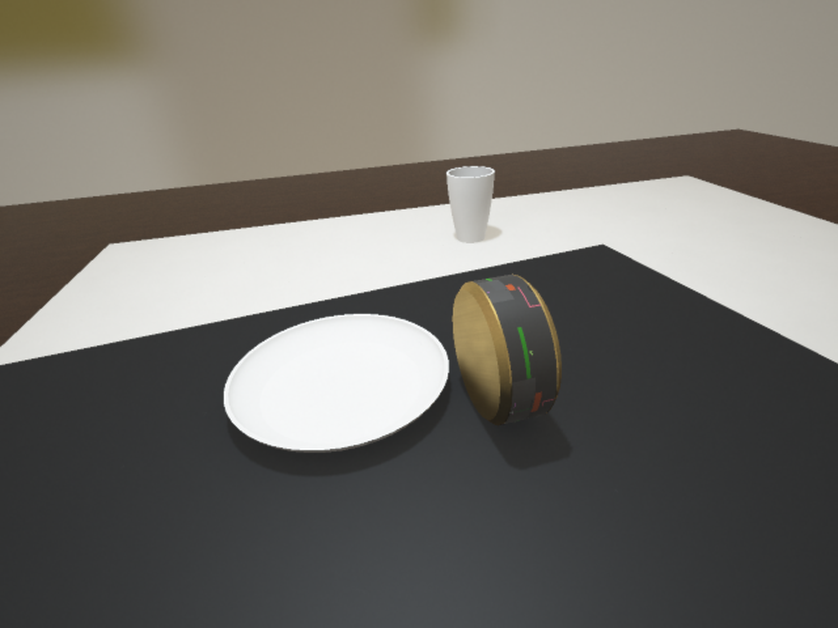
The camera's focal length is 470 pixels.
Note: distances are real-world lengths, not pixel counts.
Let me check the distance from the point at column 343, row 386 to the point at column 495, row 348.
5.0 inches
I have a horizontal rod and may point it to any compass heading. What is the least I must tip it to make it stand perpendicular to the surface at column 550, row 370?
14 degrees
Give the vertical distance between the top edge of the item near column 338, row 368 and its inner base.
0.6 inches
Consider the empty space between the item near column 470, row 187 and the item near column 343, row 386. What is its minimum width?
7.9 inches
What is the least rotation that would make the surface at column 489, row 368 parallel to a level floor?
90 degrees
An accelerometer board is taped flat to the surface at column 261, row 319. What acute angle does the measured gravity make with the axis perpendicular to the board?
0 degrees
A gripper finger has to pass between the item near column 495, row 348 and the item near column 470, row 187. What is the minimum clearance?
9.0 inches
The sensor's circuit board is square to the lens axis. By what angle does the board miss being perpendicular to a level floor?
30 degrees
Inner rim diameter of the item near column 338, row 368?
5.6 inches
